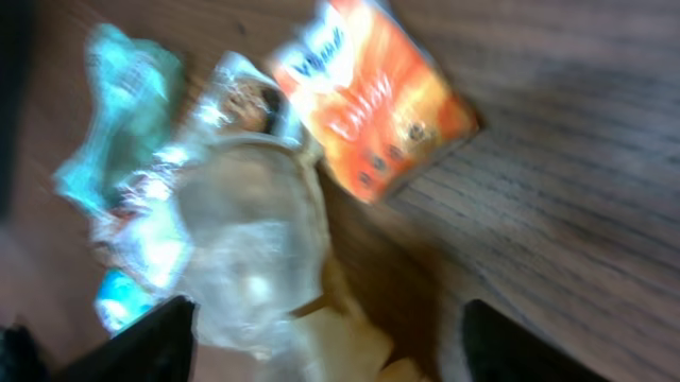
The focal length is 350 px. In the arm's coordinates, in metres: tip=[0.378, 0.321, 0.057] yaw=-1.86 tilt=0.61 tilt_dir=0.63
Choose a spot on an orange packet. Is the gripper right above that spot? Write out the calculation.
Orange packet: at (380, 110)
Going straight down, the gripper lands at: (409, 259)
Offset right in the image ≈ -0.004 m
Offset up in the image ≈ 0.062 m
Image right, in the arm's axes = (cos(yaw), sin(yaw)) = (cos(-1.86), sin(-1.86)) = (-0.285, -0.958)
Image up, in the arm's axes = (-sin(yaw), cos(yaw)) = (0.958, -0.285)
Move = offset right * image right + offset up * image up = -0.004 * (-0.285, -0.958) + 0.062 * (0.958, -0.285) = (0.061, -0.014) m
Goal = tip + move = (0.378, 0.321) + (0.061, -0.014) = (0.439, 0.307) m
Length of the move = sqrt(0.061^2 + (-0.014)^2) = 0.063 m
Lined up (within 0.02 m)? 0.063 >= 0.02, so no
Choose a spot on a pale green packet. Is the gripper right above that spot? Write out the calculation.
Pale green packet: at (133, 68)
Going straight down, the gripper lands at: (409, 259)
Offset right in the image ≈ -0.165 m
Offset up in the image ≈ 0.098 m
Image right, in the arm's axes = (cos(yaw), sin(yaw)) = (cos(-1.86), sin(-1.86)) = (-0.285, -0.958)
Image up, in the arm's axes = (-sin(yaw), cos(yaw)) = (0.958, -0.285)
Move = offset right * image right + offset up * image up = -0.165 * (-0.285, -0.958) + 0.098 * (0.958, -0.285) = (0.141, 0.130) m
Goal = tip + move = (0.378, 0.321) + (0.141, 0.130) = (0.519, 0.451) m
Length of the move = sqrt(0.141^2 + 0.130^2) = 0.192 m
Lined up (within 0.02 m)? 0.192 >= 0.02, so no
